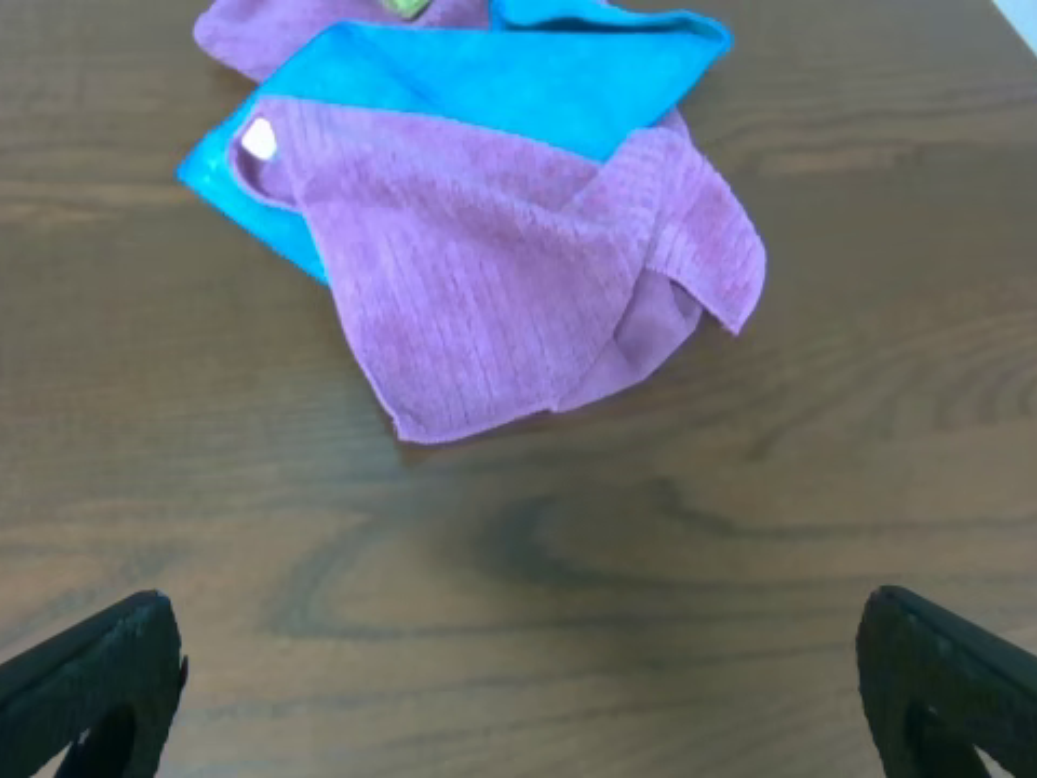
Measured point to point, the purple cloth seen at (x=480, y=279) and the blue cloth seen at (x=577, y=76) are 13.9 cm apart.
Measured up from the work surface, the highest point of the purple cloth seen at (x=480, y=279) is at 5.9 cm.
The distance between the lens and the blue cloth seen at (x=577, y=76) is 38.5 cm.
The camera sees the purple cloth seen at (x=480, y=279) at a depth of 33.7 cm.
